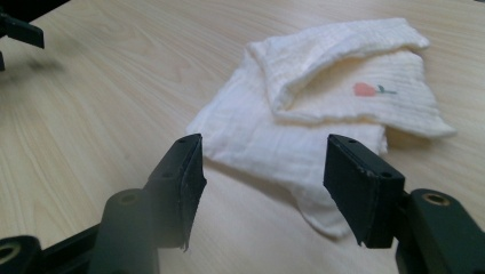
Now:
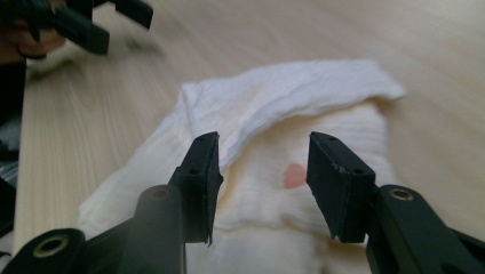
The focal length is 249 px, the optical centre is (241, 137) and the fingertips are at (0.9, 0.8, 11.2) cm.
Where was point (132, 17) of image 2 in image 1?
[24, 41]
